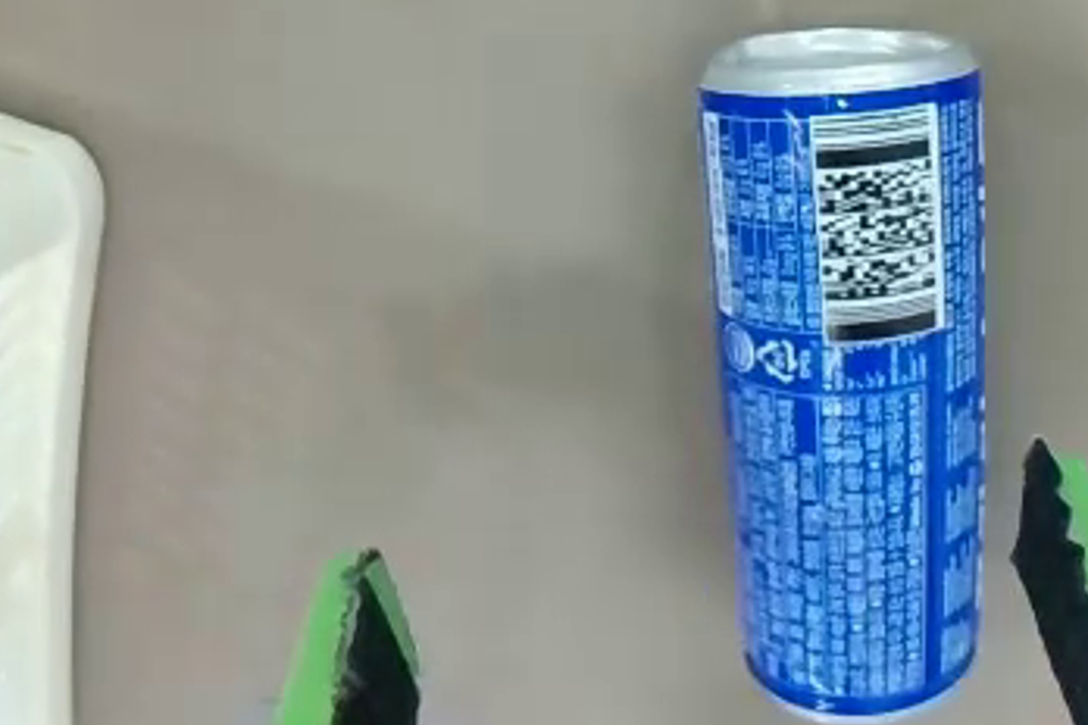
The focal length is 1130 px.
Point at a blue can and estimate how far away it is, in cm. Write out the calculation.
Pixel: (851, 376)
Edge pixels: (720, 383), (982, 365)
Span in pixels = √((982 − 720)² + (383 − 365)²) = 263 px
Physical span ≈ 4.8 cm
Distance from the camera = focal length × physical span ÷ span in pixels = 1130 × 4.8 ÷ 263 = 20.6 cm
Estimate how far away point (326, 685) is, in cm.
10.6
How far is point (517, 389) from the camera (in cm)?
25.4
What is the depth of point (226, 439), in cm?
26.6
